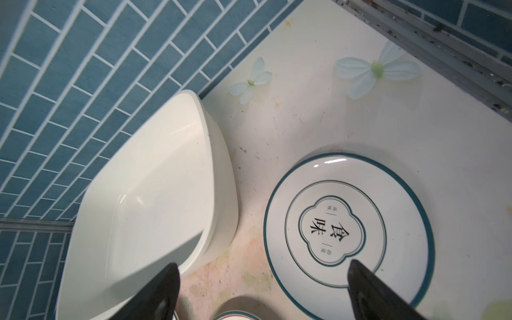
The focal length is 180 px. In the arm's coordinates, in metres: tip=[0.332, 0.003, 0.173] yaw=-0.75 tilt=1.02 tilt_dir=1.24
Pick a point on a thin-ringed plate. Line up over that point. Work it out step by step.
Thin-ringed plate: at (349, 236)
Where the gripper would land: (331, 260)
Gap right in the picture: about 0.024 m
Gap up in the picture: about 0.025 m
Picture right, in the arm's axes = (cos(yaw), sin(yaw)) = (cos(-0.75), sin(-0.75)) = (0.732, -0.682)
Picture up, in the arm's axes = (-sin(yaw), cos(yaw)) = (0.682, 0.732)
Move = gap right * picture right + gap up * picture up = 0.024 * (0.732, -0.682) + 0.025 * (0.682, 0.732) = (0.035, 0.002) m
New position = tip + move = (0.332, 0.003) + (0.035, 0.002) = (0.367, 0.005) m
Length of the move = sqrt(0.035^2 + 0.002^2) = 0.035 m
Lined up before moving (within 0.02 m)? 0.035 >= 0.02, so no
